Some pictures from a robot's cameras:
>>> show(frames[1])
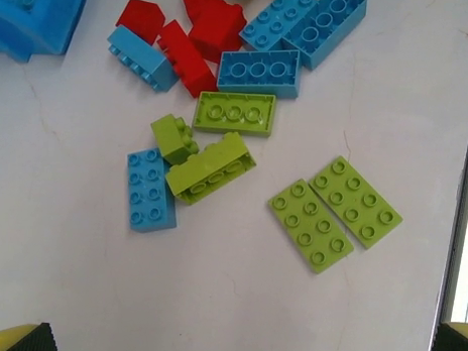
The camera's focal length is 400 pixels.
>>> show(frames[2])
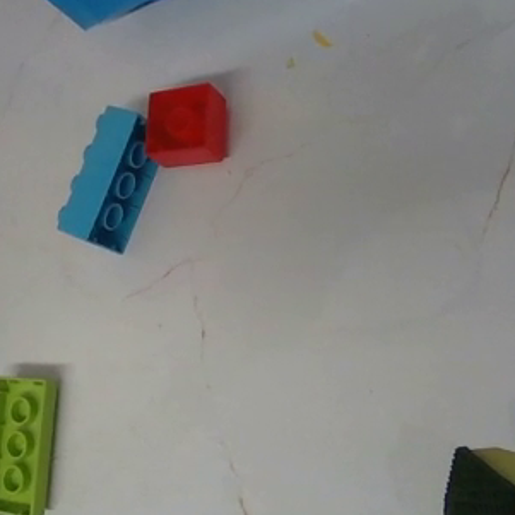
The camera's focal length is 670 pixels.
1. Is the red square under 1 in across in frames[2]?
No
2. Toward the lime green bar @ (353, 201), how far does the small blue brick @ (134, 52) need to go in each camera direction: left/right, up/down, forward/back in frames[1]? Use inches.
6.6 to the right / 4.9 down / 2.3 back
